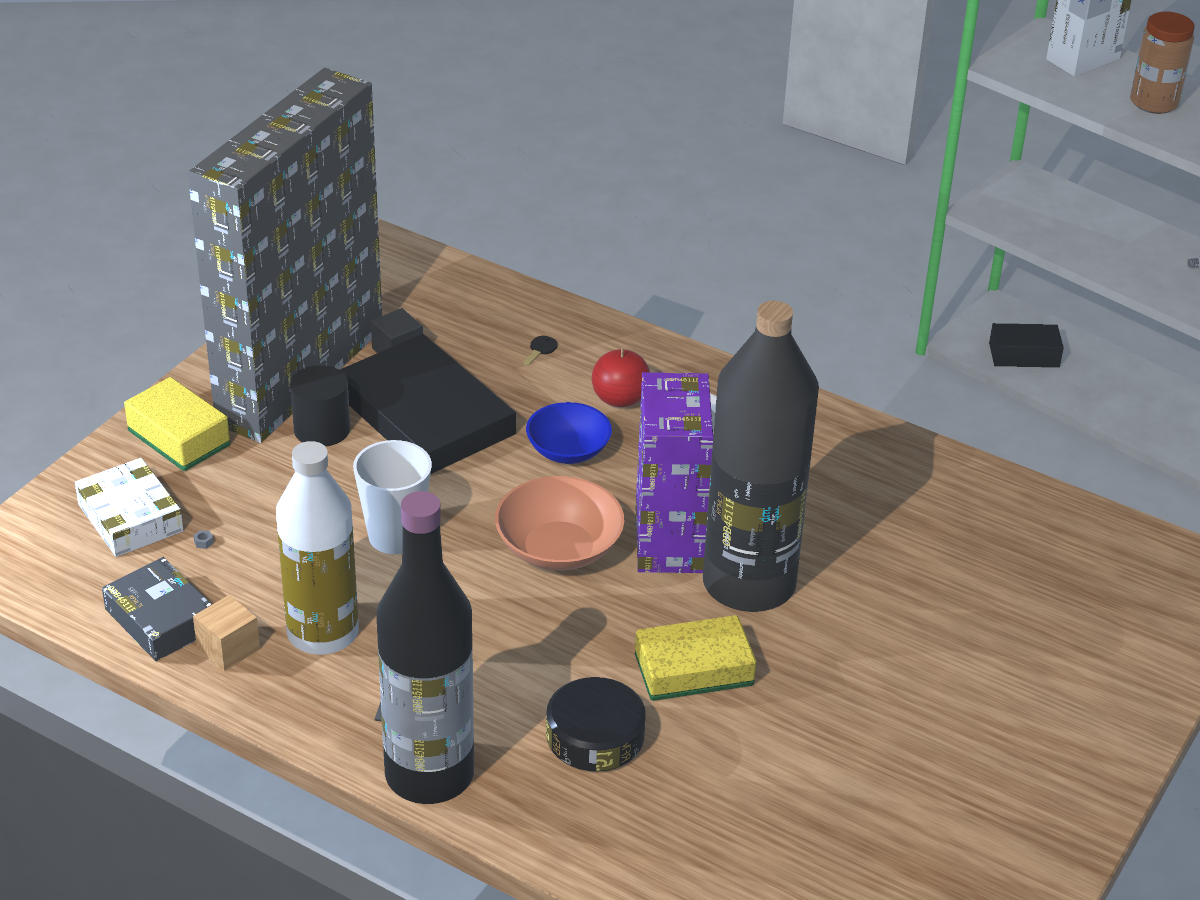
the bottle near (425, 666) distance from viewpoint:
5.8 ft
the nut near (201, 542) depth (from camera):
6.9 ft
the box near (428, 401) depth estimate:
7.3 ft
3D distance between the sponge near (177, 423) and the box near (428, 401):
0.8 ft
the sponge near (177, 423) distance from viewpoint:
7.1 ft
